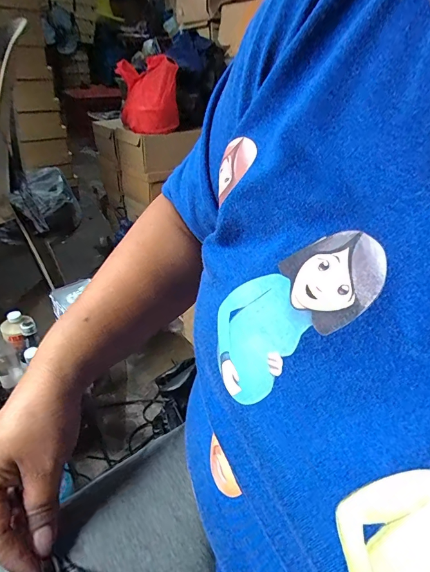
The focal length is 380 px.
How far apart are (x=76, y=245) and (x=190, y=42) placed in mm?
833

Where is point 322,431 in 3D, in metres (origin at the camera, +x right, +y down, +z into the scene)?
(0.040, 0.054, 0.139)

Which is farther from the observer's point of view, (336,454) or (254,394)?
(254,394)

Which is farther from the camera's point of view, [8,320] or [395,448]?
[8,320]

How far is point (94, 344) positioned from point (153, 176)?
0.856 m

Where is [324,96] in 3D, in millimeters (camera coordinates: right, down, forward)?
(50, -87, 173)

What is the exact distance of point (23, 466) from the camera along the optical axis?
24.8 cm

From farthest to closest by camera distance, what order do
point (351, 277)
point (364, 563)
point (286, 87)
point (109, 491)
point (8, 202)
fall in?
point (8, 202) > point (109, 491) > point (286, 87) > point (351, 277) > point (364, 563)

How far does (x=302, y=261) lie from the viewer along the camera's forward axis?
173 mm

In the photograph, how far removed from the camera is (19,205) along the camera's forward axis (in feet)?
2.977

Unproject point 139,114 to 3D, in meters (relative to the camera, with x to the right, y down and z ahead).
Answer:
(-0.203, -0.463, 1.011)

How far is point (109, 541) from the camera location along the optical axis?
268mm

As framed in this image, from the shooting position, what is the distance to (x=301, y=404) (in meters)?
0.147

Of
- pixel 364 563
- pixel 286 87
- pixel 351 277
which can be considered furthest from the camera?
pixel 286 87

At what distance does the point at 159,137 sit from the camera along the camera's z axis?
3.430 ft

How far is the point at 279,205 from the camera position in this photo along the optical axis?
187mm

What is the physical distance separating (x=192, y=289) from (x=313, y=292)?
195 millimetres

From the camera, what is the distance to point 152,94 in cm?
99.7

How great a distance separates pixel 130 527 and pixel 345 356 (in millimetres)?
227

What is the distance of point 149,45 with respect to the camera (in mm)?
2422

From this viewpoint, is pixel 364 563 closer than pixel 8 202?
Yes

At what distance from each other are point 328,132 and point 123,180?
103.6cm

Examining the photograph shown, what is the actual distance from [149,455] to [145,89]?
96.0cm
